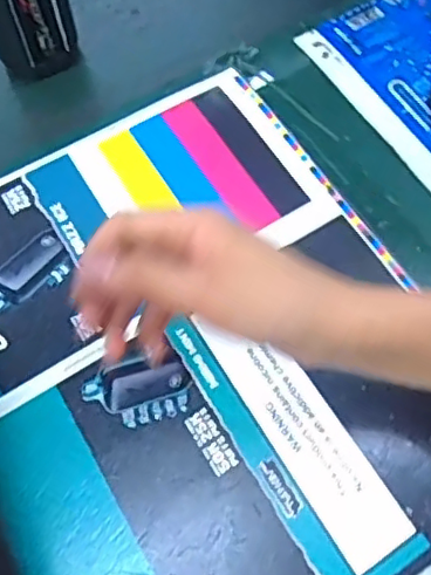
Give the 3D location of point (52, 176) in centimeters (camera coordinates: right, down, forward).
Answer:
(-11.7, -8.1, 49.6)

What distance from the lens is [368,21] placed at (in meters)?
0.55

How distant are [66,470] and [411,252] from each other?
26.1cm

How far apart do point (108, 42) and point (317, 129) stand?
0.20 m

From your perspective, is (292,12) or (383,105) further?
(292,12)

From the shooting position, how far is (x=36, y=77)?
0.54 m

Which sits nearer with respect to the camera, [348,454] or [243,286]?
[243,286]

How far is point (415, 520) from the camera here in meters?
0.40

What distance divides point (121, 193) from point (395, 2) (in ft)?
0.94

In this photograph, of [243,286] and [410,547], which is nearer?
[243,286]

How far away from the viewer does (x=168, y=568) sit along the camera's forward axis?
1.320 ft

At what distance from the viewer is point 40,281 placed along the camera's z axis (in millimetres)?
468

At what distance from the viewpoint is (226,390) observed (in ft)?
1.43

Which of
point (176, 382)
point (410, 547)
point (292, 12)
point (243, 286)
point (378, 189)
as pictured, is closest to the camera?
point (243, 286)

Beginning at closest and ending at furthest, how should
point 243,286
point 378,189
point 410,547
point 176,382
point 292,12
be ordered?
point 243,286
point 410,547
point 176,382
point 378,189
point 292,12

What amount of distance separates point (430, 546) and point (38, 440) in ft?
0.77

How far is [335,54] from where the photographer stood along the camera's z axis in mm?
533

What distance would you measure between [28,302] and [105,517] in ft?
0.47

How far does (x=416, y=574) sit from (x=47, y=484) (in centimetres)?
21.4

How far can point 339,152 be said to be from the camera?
499 millimetres

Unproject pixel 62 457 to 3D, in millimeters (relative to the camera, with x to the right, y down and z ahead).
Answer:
(-90, 99, 426)

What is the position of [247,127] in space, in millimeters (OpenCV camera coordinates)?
(24, -121, 508)

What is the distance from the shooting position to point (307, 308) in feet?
1.08
